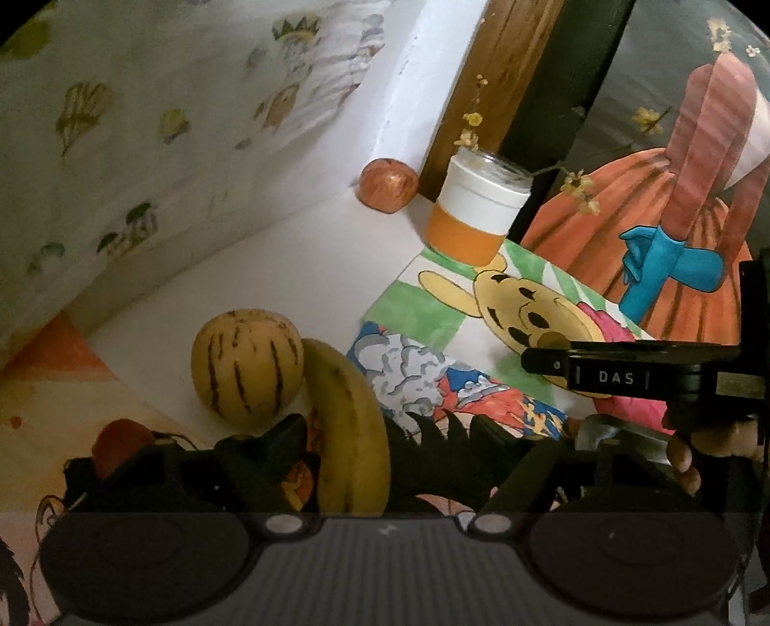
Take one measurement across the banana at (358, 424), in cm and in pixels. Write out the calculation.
Actual size: about 2.8 cm
Edge pixels: (319, 429), (384, 422)
Size in the image = sqrt((384 - 319)^2 + (429 - 422)^2) = 65 px
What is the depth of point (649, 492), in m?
0.058
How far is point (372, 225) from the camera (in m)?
0.350
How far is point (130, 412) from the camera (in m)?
0.134
